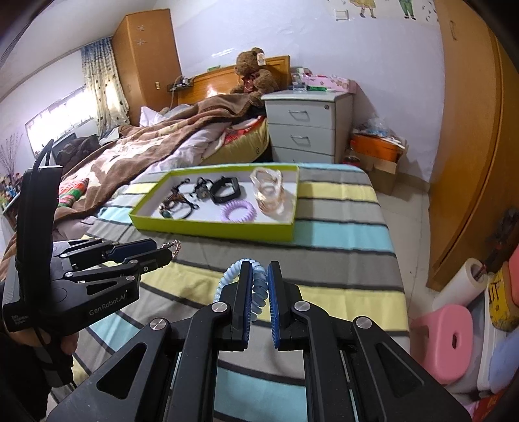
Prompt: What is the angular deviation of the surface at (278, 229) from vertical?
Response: 1 degree

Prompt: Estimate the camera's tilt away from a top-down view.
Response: 52 degrees

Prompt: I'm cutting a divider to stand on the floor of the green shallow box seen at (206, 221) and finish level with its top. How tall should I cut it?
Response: 3 centimeters

